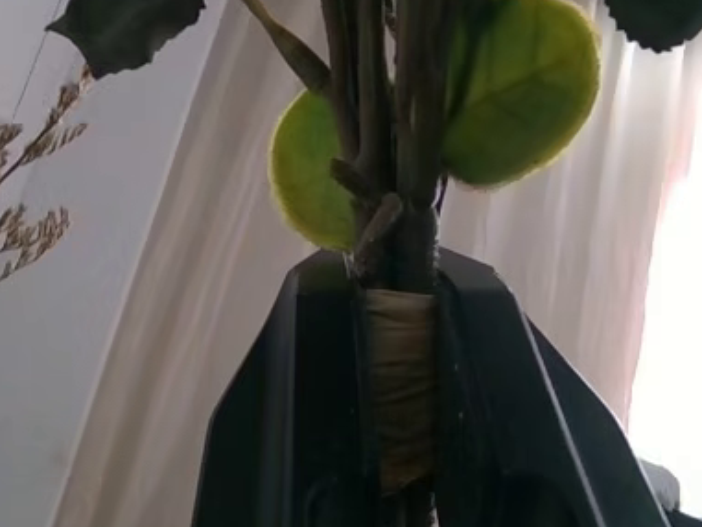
The range from the camera to pixel (362, 233) is ten centimetres.
The range from the camera to pixel (441, 448) is eight centimetres.
The range from the camera to pixel (503, 367) is seven centimetres.
